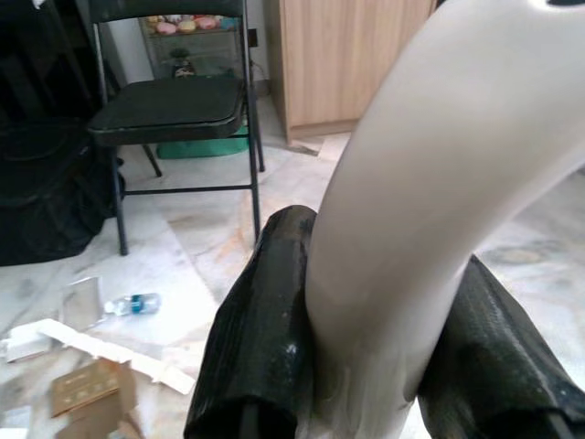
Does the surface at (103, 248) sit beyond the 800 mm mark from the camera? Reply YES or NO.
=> YES
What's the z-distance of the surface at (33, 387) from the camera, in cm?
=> 77.7 cm
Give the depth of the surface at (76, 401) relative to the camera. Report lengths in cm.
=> 73.6 cm
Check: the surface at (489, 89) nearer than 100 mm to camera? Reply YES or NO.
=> YES
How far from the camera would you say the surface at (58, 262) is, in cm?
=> 102.7 cm
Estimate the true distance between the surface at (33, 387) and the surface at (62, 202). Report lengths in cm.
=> 44.6 cm
